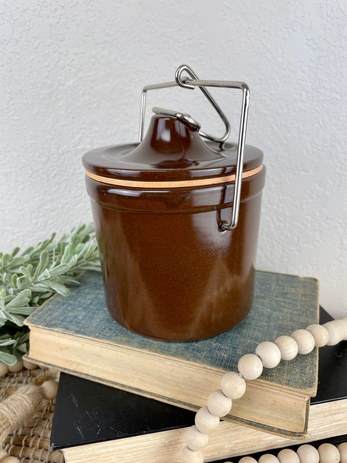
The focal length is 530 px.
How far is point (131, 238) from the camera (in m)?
0.320
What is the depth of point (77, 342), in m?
0.356
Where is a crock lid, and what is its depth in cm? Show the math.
Position in the image: (170, 154)
Endpoints: (82, 158), (261, 152)
Apparent size = √((261 − 82)² + (158 − 152)²) = 179 px
Physical size ≈ 11.2 cm
Depth = focal length × physical size ÷ apparent size = 530 × 11.2 ÷ 179 = 33.2 cm
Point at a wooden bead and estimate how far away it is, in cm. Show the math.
Position in the image: (219, 403)
Endpoints: (213, 391), (224, 416)
Apparent size = √((224 − 213)² + (416 − 391)²) = 27 px
Physical size ≈ 1.5 cm
Depth = focal length × physical size ÷ apparent size = 530 × 1.5 ÷ 27 = 29.4 cm
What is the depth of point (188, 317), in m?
0.334
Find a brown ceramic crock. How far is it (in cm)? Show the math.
Position in the image: (175, 230)
Endpoints: (160, 115), (188, 339)
Apparent size = √((188 − 160)² + (339 − 115)²) = 226 px
Physical size ≈ 13.9 cm
Depth = focal length × physical size ÷ apparent size = 530 × 13.9 ÷ 226 = 32.6 cm
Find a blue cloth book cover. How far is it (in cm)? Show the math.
Position in the image: (192, 361)
Endpoints: (30, 336), (315, 366)
Apparent size = √((315 − 30)² + (366 − 336)²) = 287 px
Physical size ≈ 18.7 cm
Depth = focal length × physical size ÷ apparent size = 530 × 18.7 ÷ 287 = 34.5 cm
